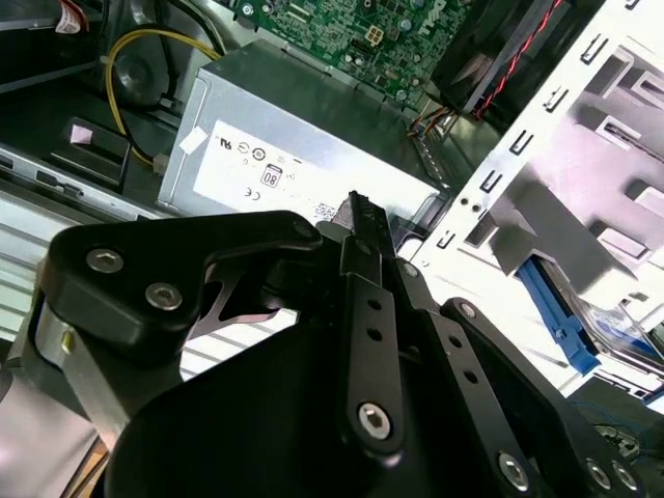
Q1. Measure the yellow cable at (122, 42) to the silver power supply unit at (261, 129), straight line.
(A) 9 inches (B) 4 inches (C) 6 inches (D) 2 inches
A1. C

